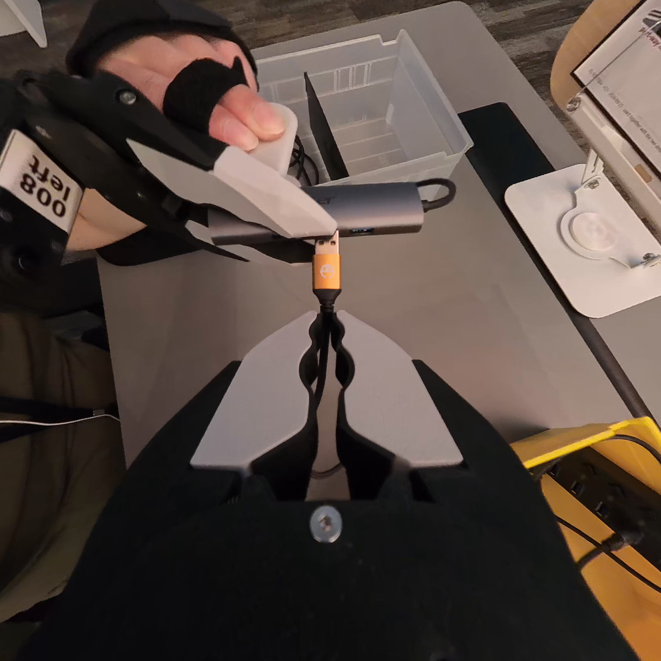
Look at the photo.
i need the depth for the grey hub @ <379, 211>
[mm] Roughly 143 millimeters from the viewpoint.
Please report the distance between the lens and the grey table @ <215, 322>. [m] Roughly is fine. I'd estimate 0.36 meters.
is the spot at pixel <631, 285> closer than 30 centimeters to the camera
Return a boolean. False
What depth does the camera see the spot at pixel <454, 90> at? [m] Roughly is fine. Its depth is about 0.48 meters.
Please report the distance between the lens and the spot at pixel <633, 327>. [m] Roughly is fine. Approximately 0.36 meters.
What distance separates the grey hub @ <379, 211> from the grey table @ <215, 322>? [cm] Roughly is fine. About 29 centimeters.
